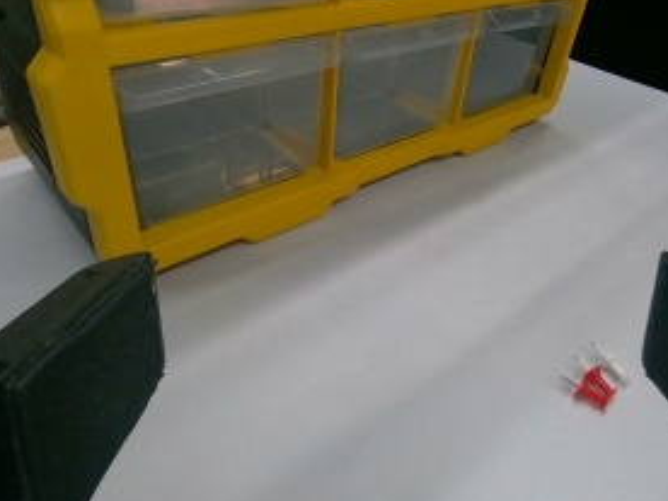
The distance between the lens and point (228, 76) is 231 millimetres.
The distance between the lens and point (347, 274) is 277 millimetres.
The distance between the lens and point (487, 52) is 374 millimetres.
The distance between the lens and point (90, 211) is 221 millimetres.
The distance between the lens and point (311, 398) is 214 millimetres.
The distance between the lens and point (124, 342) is 80 millimetres.
